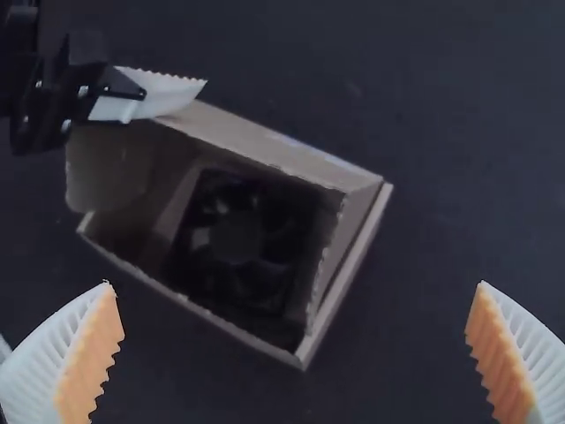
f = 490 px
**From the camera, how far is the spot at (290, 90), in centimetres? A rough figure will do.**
The depth is 46 cm.

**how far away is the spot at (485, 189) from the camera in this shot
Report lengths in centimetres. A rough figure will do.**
It's about 41 cm away.

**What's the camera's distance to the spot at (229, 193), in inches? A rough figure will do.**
15 in, roughly.

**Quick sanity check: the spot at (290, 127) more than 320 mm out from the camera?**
Yes

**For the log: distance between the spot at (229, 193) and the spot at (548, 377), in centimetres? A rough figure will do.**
Estimated: 33 cm.

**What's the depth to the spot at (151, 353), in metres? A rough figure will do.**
It's 0.36 m away.

